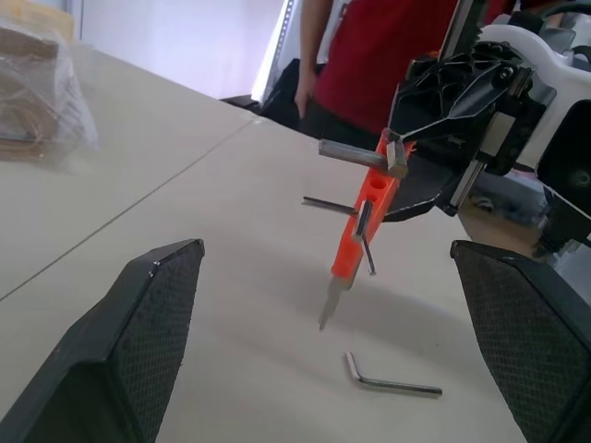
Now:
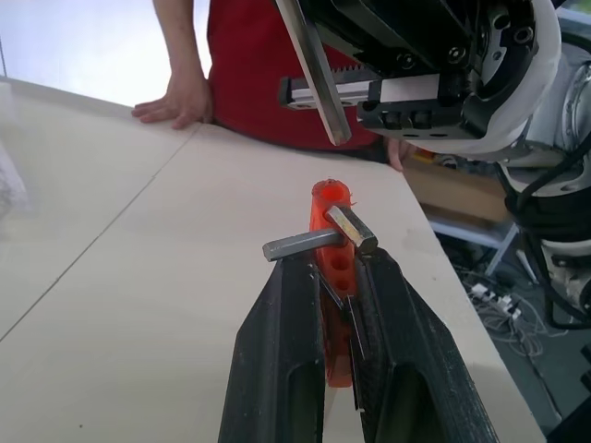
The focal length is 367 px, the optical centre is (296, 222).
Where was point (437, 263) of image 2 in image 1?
hidden
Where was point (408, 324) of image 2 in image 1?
on the gripper
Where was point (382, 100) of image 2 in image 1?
moved
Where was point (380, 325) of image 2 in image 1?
on the gripper
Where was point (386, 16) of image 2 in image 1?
on the gripper
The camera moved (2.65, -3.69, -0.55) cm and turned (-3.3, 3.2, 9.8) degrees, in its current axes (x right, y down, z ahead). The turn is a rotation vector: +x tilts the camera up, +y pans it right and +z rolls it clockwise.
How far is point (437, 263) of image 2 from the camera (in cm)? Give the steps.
In image 1: hidden, so can't triangulate
Estimated depth ≈ 43.9 cm
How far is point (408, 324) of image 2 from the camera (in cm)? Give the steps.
In image 1: it moves with the camera, so can't triangulate
Estimated depth ≈ 6.6 cm
